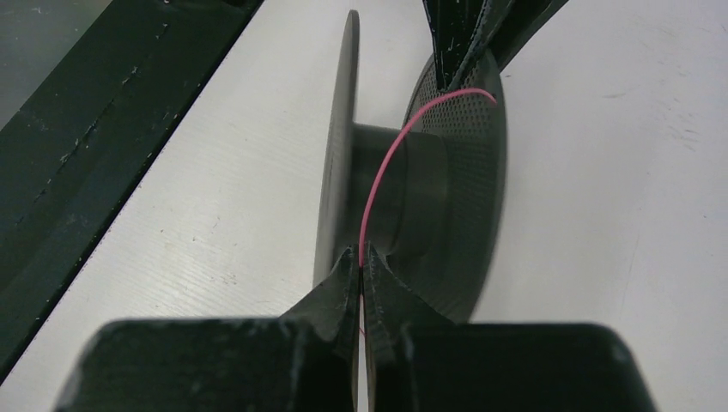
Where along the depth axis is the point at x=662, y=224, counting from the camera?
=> around 14.1 inches
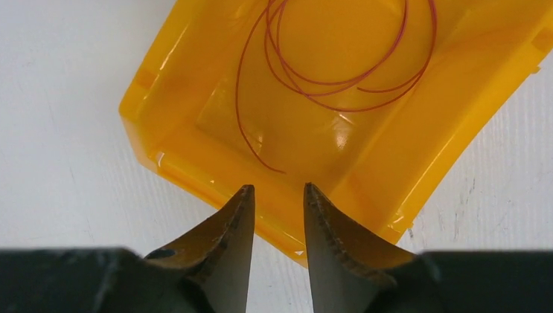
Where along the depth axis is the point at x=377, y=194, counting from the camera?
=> around 5.9 inches
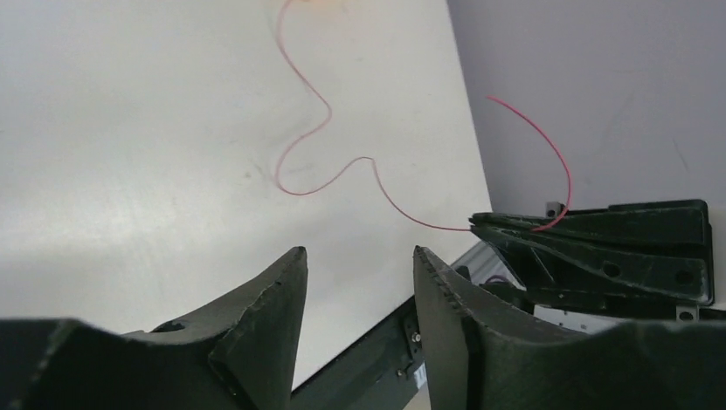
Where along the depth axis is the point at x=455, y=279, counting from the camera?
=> around 4.1 inches
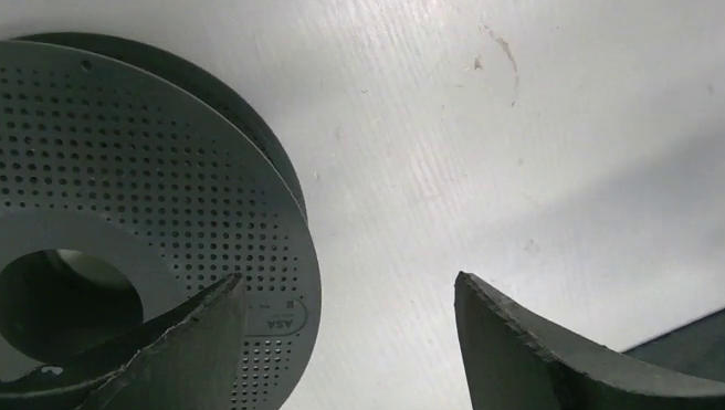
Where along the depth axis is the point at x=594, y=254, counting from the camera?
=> around 12.1 inches
